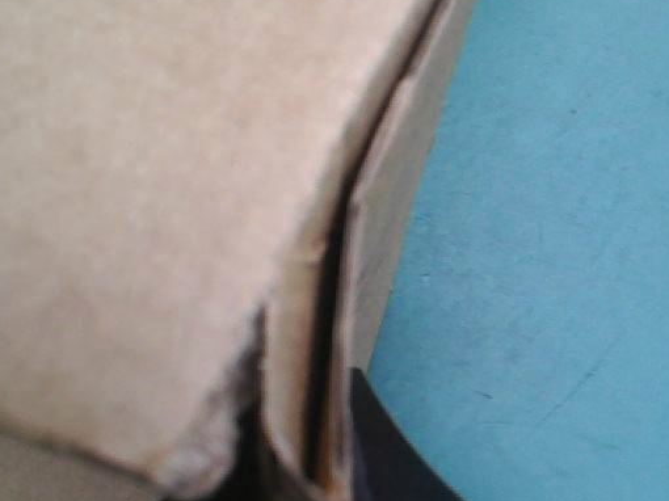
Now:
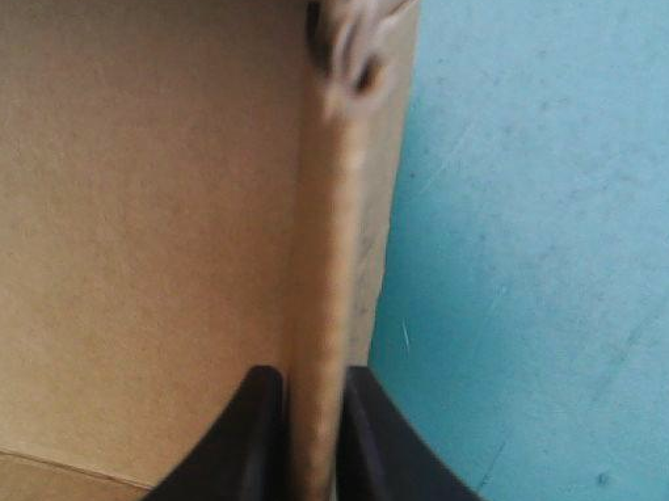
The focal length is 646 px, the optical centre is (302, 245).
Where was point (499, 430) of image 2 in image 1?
[610, 342]
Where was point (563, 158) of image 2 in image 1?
out of view
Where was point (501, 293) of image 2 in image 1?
[627, 228]
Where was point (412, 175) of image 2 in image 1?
[565, 125]
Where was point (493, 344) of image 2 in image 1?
[615, 268]
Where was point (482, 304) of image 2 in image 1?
[609, 235]
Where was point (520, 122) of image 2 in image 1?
[658, 105]
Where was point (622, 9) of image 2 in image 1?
out of view
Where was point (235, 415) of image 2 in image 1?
on the gripper
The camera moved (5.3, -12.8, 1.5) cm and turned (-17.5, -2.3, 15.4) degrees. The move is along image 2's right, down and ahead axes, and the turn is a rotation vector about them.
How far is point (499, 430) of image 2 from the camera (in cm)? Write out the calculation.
Match in image 1: (610, 342)
Lens distortion: small
With the camera's turn undone = (610, 342) rotated by (17.5, 2.3, -15.4) degrees = (638, 52)
Parallax in y = 52 - 430 = -378 px
Pixels from centre = 52 - 245 = -193 px
Depth = (focal length × move down - pixels from centre × move ahead) / parallax = (646 × (-12.8) - (-193) × 1.5) / (-378) = (-8268.8 - (-289.5)) / (-378) = -7979.3 / (-378) = 21.1 cm
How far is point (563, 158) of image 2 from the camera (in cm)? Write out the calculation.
Match in image 1: out of view, so can't triangulate
Estimated depth ≈ 20.6 cm
